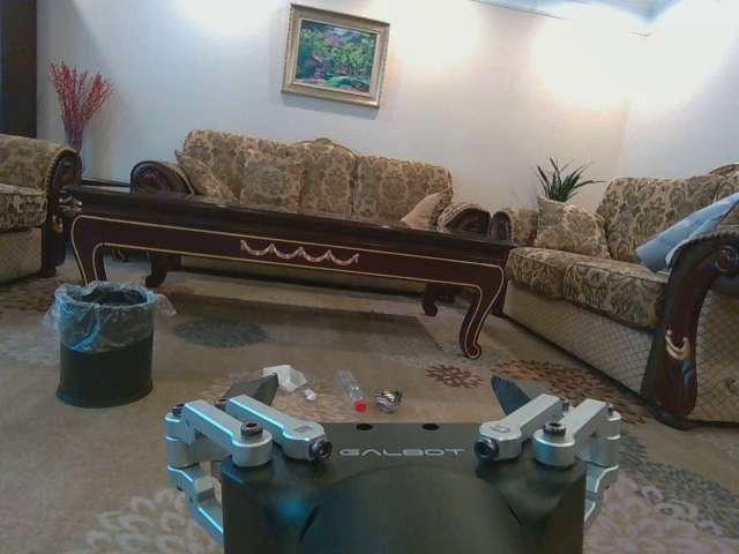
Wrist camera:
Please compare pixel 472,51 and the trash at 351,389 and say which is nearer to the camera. trash at 351,389
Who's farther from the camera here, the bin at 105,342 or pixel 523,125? pixel 523,125
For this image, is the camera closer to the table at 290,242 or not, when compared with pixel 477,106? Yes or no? Yes.
